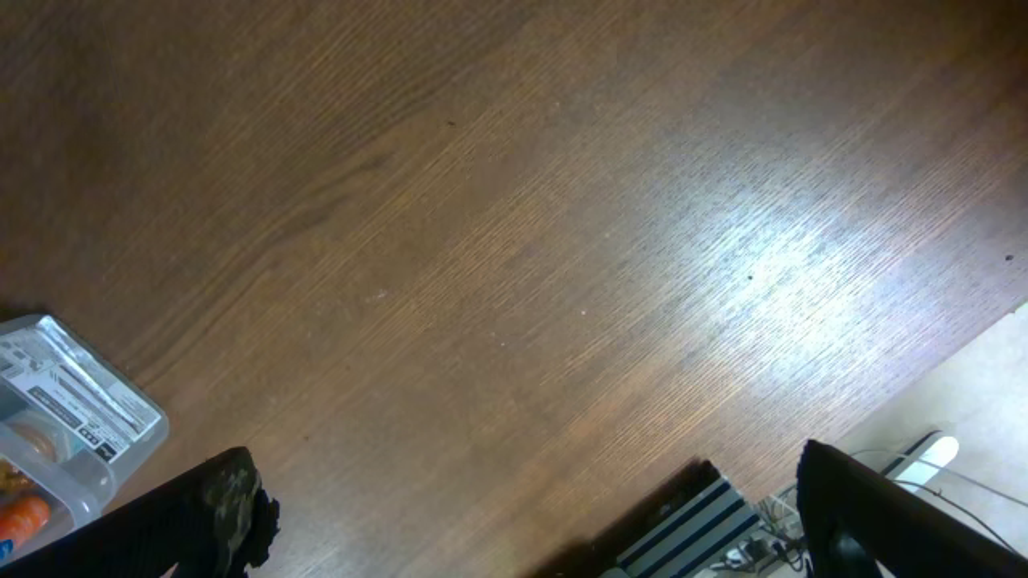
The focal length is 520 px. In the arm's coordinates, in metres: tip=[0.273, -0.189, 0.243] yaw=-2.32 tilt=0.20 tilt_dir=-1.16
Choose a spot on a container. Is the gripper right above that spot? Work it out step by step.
Container: pixel (84, 427)
Where the gripper would land: (480, 246)
Error right in the picture ≈ -0.224 m
Error up in the picture ≈ -0.091 m
Picture right, in the arm's axes = (cos(yaw), sin(yaw)) = (cos(-2.32), sin(-2.32)) = (-0.681, -0.732)
Picture up, in the arm's axes = (-sin(yaw), cos(yaw)) = (0.732, -0.681)
Move = error right × picture right + error up × picture up = -0.224 × (-0.681, -0.732) + (-0.091) × (0.732, -0.681) = (0.086, 0.226) m
Target = tip + move = (0.273, -0.189) + (0.086, 0.226) = (0.359, 0.037) m
Length of the move = √(0.086² + 0.226²) = 0.242 m
Lined up (within 0.02 m)? 0.242 ≥ 0.02, so no
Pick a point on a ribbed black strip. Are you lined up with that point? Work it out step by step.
Ribbed black strip: pixel (704, 503)
Where the gripper would land: (480, 246)
Error right in the picture ≈ 0.166 m
Error up in the picture ≈ -0.196 m
Picture right, in the arm's axes = (cos(yaw), sin(yaw)) = (cos(-2.32), sin(-2.32)) = (-0.681, -0.732)
Picture up, in the arm's axes = (-sin(yaw), cos(yaw)) = (0.732, -0.681)
Move = error right × picture right + error up × picture up = 0.166 × (-0.681, -0.732) + (-0.196) × (0.732, -0.681) = (-0.257, 0.012) m
Target = tip + move = (0.273, -0.189) + (-0.257, 0.012) = (0.016, -0.177) m
Length of the move = √((-0.257)² + 0.012²) = 0.257 m
Lined up (within 0.02 m)? 0.257 ≥ 0.02, so no
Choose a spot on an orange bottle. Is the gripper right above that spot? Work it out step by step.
Orange bottle: pixel (26, 514)
Where the gripper would land: (480, 246)
Error right in the picture ≈ -0.314 m
Error up in the picture ≈ -0.182 m
Picture right, in the arm's axes = (cos(yaw), sin(yaw)) = (cos(-2.32), sin(-2.32)) = (-0.681, -0.732)
Picture up, in the arm's axes = (-sin(yaw), cos(yaw)) = (0.732, -0.681)
Move = error right × picture right + error up × picture up = -0.314 × (-0.681, -0.732) + (-0.182) × (0.732, -0.681) = (0.081, 0.354) m
Target = tip + move = (0.273, -0.189) + (0.081, 0.354) = (0.354, 0.165) m
Length of the move = √(0.081² + 0.354²) = 0.363 m
Lined up (within 0.02 m)? 0.363 ≥ 0.02, so no
